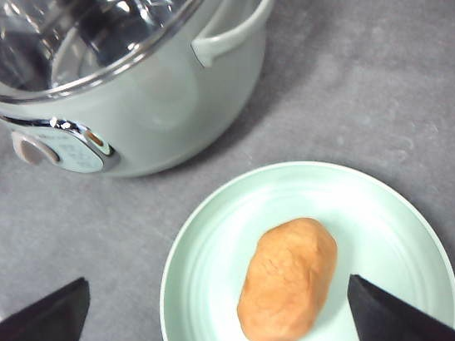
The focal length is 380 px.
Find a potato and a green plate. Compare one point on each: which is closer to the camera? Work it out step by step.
Potato: pixel (292, 265), depth ≈ 23.6 cm
Green plate: pixel (388, 244), depth ≈ 27.2 cm
Compare the depths: 23.6 < 27.2
Closer: potato
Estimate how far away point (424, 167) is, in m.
0.292
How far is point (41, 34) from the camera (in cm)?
38.0
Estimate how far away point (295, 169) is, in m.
0.298
